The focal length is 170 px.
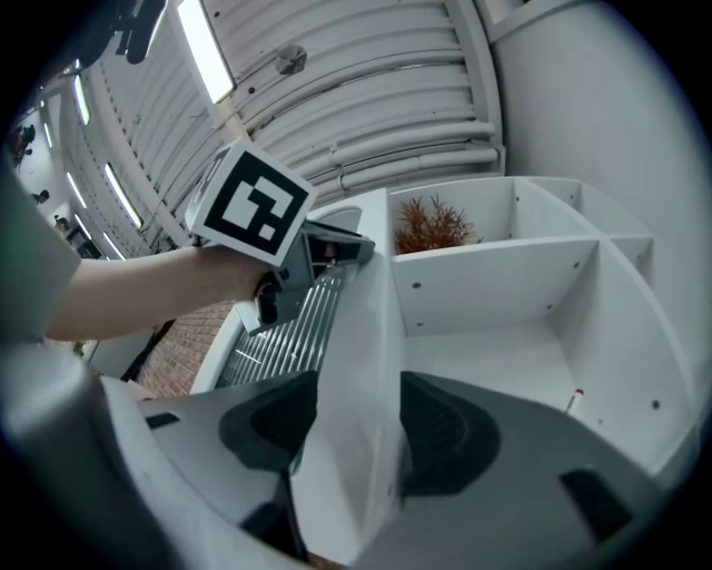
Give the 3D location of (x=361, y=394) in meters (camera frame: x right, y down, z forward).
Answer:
(0.004, 0.086, 0.121)

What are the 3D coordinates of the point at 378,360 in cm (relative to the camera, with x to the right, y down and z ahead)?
(1.9, 6.2, 13.6)

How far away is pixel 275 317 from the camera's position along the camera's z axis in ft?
0.539

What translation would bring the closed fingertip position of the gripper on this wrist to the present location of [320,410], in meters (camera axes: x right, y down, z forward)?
(-0.023, 0.051, 0.016)

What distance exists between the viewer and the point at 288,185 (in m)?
0.093

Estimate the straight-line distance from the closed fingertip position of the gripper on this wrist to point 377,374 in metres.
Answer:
0.038

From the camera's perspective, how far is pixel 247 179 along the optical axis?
0.251ft

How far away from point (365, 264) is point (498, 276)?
218 mm

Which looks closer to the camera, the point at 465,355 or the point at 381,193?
the point at 465,355

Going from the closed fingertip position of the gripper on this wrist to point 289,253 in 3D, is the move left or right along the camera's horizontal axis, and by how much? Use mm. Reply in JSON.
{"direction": "left", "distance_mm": 42}

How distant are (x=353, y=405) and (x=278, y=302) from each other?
0.114m

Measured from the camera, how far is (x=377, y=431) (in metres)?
0.098

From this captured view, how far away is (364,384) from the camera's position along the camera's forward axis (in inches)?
4.97

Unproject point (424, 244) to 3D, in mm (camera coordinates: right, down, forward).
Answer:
(154, -98, 361)

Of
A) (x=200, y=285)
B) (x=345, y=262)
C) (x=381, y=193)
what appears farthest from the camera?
(x=381, y=193)

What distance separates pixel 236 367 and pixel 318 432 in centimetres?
17.1

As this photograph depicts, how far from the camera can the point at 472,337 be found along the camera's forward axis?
33.6 centimetres

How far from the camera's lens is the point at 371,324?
0.163 metres

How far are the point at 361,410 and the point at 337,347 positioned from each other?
62mm

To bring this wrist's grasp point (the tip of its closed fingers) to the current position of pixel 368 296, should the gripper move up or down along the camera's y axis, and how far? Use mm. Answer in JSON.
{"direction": "up", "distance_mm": 43}

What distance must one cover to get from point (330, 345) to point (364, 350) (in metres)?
0.036

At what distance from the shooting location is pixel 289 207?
100 millimetres

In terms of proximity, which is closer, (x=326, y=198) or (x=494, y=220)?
(x=494, y=220)

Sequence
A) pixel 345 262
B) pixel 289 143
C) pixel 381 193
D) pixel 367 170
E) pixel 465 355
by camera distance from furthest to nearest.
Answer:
pixel 289 143
pixel 367 170
pixel 381 193
pixel 465 355
pixel 345 262

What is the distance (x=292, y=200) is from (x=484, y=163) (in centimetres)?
123.8

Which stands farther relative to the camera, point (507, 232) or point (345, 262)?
point (507, 232)

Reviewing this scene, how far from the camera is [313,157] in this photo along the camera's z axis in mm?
1168
